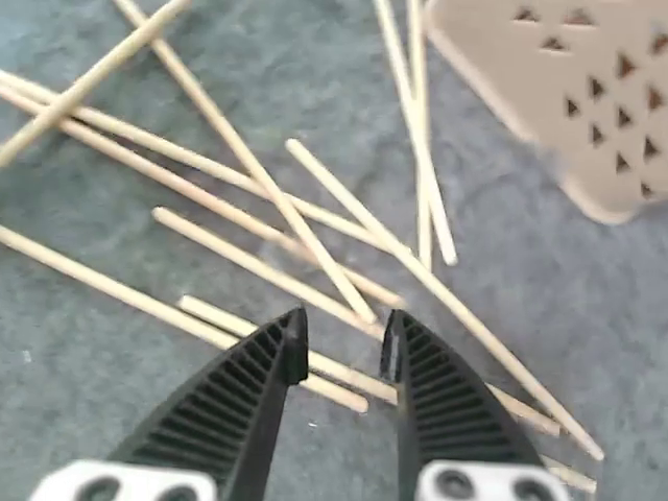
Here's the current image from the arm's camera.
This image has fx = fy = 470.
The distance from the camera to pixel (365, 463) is 19.0 centimeters.
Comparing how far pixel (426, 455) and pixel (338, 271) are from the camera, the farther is pixel (338, 271).
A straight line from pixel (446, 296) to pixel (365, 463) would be 7.6 centimeters long.
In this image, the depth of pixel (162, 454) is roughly 8.2 centimeters.
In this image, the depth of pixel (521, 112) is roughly 22.0 centimeters.
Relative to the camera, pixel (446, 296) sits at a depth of 20.5 centimeters.
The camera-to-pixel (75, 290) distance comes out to 18.4 centimeters.
